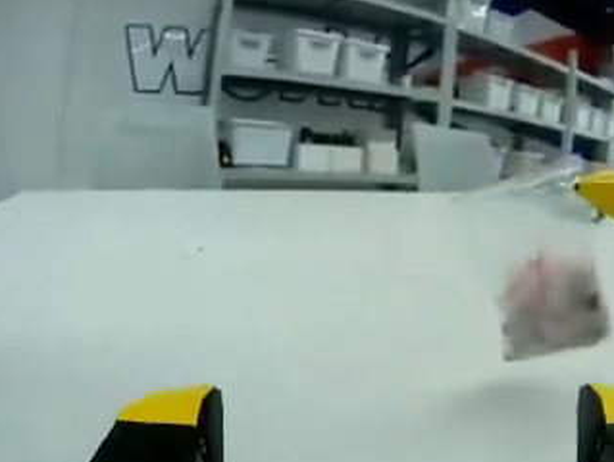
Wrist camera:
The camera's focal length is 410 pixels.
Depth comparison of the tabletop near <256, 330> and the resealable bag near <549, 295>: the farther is the tabletop.
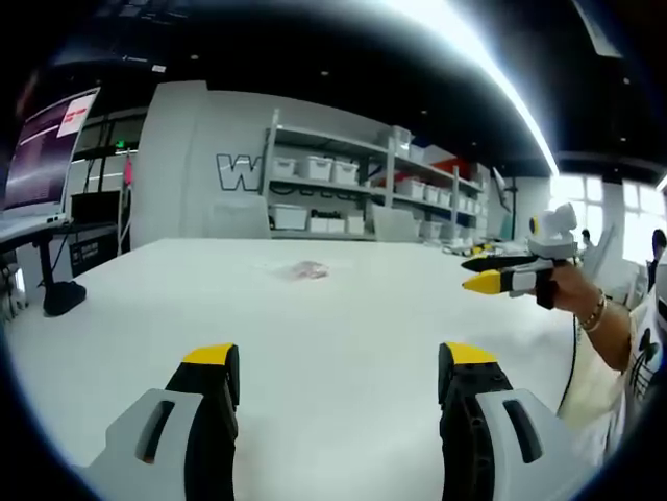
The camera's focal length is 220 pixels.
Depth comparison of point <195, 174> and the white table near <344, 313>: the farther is point <195, 174>.
